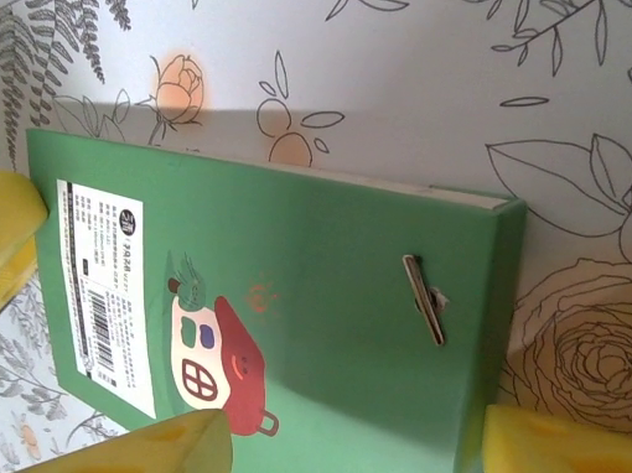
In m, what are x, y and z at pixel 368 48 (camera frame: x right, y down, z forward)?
(0.010, -0.037, 0.096)

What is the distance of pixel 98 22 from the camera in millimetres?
142

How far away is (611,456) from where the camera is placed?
0.221 feet

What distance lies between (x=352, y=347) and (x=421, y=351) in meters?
0.015

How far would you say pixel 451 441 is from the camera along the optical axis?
8.3 cm

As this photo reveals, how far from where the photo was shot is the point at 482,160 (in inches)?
3.43

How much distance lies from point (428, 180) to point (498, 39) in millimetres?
28

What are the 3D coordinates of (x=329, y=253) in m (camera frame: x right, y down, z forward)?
(0.003, 0.003, 0.093)

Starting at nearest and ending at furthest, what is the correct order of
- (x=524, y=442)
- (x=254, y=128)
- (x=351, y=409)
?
(x=524, y=442), (x=351, y=409), (x=254, y=128)

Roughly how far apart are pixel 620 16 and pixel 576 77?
0.033 ft

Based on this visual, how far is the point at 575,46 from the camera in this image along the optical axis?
0.075 meters

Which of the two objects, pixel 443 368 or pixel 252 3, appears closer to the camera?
pixel 443 368

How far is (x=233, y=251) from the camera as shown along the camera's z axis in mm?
108

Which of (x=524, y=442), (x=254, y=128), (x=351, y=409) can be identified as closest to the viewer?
(x=524, y=442)

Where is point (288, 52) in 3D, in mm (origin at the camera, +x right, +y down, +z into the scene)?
(-6, -40, 107)

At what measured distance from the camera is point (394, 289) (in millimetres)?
84

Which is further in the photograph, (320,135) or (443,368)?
(320,135)

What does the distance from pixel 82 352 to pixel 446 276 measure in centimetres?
12.9

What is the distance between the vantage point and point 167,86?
0.131 m

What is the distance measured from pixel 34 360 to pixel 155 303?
12.1 cm

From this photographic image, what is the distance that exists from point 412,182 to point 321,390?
0.047 metres

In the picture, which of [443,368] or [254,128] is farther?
[254,128]

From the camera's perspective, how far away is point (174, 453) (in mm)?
73
